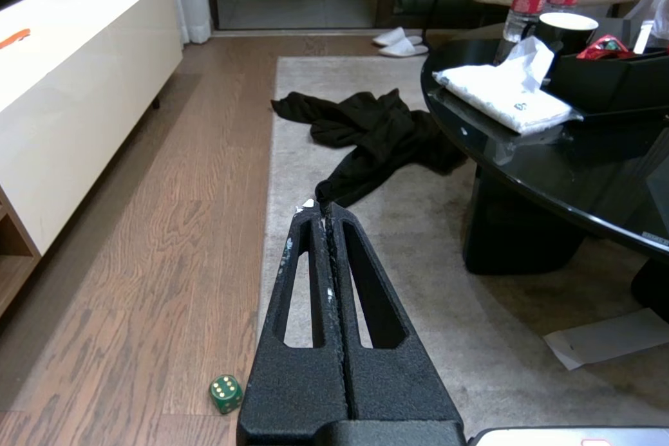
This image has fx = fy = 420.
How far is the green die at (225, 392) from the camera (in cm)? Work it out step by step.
Actual size ~ 6.2 cm
Opposite edges: (218, 377), (234, 409)
Apparent size = sqrt((234 - 218)**2 + (409 - 377)**2) = 36 px
Depth = focal length * actual size / apparent size = 420 * 6.2 / 36 = 72.3 cm
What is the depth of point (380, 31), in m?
2.222
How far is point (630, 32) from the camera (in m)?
0.914
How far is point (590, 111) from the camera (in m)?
0.652
